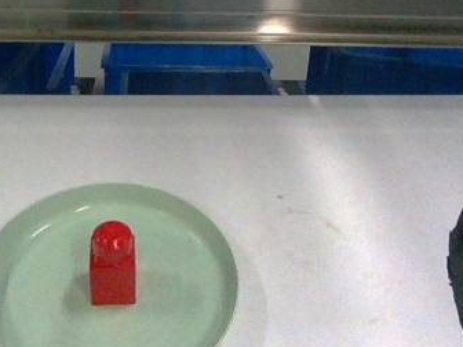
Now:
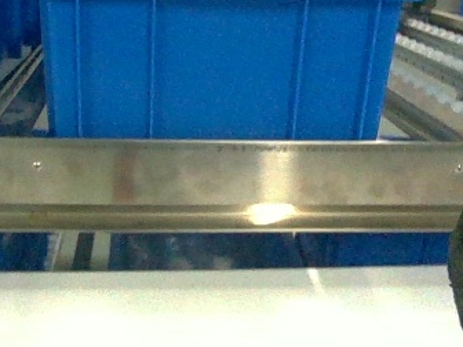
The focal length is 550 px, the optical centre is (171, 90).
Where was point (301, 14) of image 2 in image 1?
out of view
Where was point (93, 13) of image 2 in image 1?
out of view
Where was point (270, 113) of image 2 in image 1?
out of view
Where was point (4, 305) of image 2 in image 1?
[16, 118]
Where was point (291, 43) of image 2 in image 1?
out of view
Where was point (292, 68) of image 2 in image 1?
out of view
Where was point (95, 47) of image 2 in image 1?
out of view
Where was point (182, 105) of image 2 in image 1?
out of view
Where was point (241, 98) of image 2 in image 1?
out of view
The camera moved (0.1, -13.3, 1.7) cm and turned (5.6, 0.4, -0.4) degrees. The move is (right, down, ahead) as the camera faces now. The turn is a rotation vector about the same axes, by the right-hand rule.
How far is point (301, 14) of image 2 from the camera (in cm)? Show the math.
In image 1: out of view, so can't triangulate
Depth by eye ≈ 49.0 cm
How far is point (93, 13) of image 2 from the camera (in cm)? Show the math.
In image 1: out of view, so can't triangulate
Depth by eye ≈ 48.0 cm
